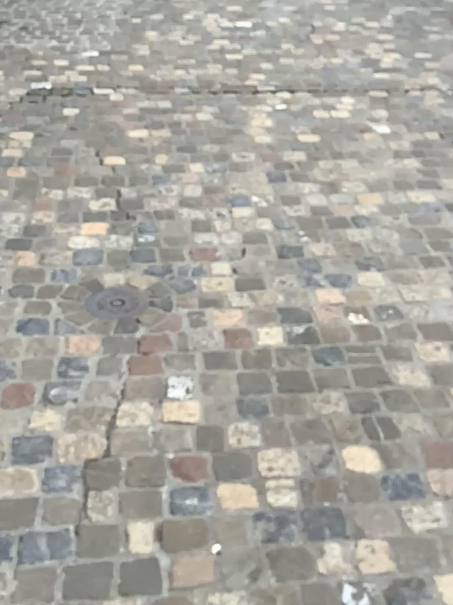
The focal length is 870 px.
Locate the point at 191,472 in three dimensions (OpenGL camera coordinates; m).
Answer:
(-0.08, -0.39, -2.11)

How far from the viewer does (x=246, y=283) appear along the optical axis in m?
2.82

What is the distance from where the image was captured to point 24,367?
2.43 meters

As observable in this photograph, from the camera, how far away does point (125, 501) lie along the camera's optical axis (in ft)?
6.66

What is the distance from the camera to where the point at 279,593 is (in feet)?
5.99

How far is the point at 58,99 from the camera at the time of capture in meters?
4.19

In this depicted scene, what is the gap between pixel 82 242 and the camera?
3.02 m

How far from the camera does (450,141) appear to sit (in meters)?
3.91

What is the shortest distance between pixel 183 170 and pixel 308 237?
0.73 meters

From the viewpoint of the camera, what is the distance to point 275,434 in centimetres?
224

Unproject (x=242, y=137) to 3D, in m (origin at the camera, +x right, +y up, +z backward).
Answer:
(0.07, 0.74, -3.87)

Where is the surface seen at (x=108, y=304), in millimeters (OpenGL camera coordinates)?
(-360, -5, -2697)

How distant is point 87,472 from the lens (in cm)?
210

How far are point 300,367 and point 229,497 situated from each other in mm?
532
